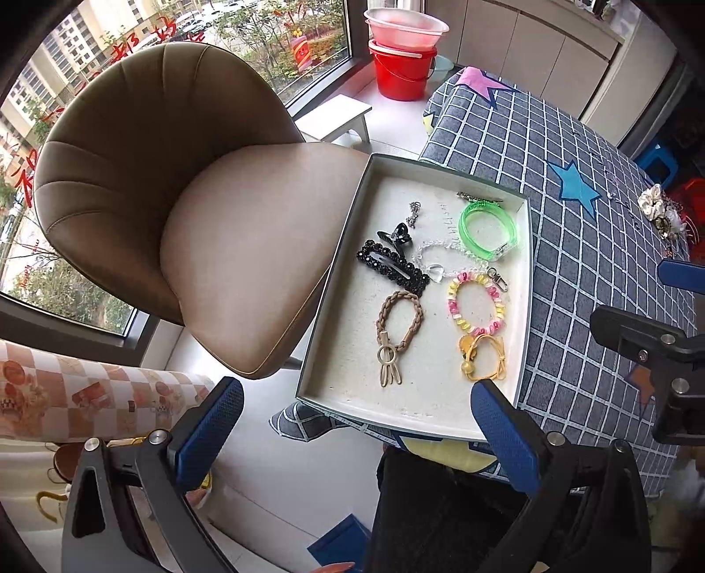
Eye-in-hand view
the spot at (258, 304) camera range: 16.6 inches.
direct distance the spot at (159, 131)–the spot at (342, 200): 17.1 inches.
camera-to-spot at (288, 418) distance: 11.6 inches.
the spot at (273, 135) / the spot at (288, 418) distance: 22.2 inches.
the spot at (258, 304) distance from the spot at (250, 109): 16.3 inches.
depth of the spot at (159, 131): 14.7 inches.
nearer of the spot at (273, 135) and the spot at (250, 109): The spot at (250, 109).
